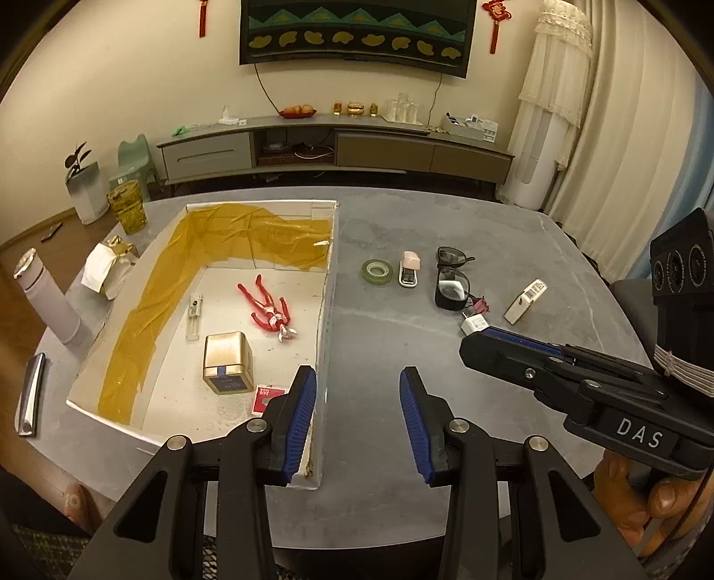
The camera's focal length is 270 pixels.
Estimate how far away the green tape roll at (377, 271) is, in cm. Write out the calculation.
Actual size ≈ 5.0 cm
Edges: (360, 270), (393, 274)
Size in pixels = sqrt((393 - 360)^2 + (274 - 270)^2) = 33 px
Distance = focal length * actual size / size in pixels = 270 * 5.0 / 33 = 40.9 cm
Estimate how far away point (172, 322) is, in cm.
31.2
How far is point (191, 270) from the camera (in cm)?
36.0
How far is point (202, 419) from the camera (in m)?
0.25
